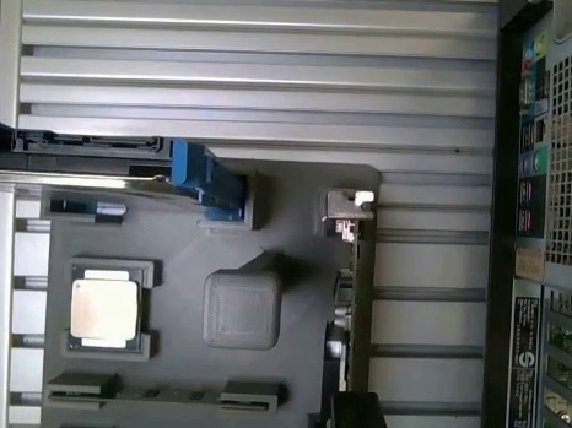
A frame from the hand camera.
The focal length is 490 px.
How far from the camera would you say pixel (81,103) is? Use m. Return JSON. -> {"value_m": 0.342}
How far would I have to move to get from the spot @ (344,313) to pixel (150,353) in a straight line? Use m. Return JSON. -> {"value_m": 0.142}
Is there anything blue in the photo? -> Yes, there is a blue part near the top of the tray.
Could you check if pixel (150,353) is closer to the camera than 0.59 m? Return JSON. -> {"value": true}
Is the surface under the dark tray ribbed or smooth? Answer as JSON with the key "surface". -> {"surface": "ribbed"}
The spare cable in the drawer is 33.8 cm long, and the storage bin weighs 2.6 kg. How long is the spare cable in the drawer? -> The spare cable in the drawer is 33.8 cm long.
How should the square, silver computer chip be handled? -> Hold it gently by its edges and avoid touching the contacts underneath.
